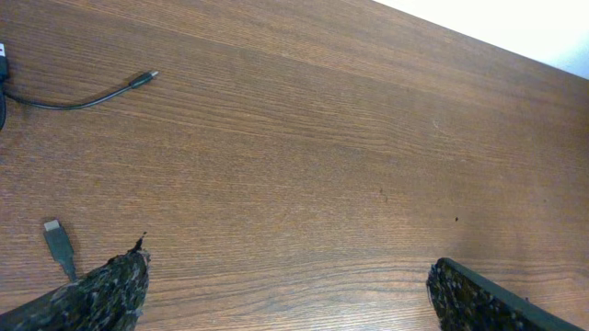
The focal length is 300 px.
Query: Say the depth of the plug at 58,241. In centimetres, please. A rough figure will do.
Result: 22 centimetres
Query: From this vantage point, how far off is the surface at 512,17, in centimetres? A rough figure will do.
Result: 51 centimetres
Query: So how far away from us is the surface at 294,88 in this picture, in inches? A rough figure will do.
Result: 14 inches
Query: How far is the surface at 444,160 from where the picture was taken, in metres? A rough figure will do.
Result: 0.42 metres
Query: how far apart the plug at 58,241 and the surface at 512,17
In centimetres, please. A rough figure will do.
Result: 69 centimetres
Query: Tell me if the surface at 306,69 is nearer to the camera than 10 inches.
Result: no
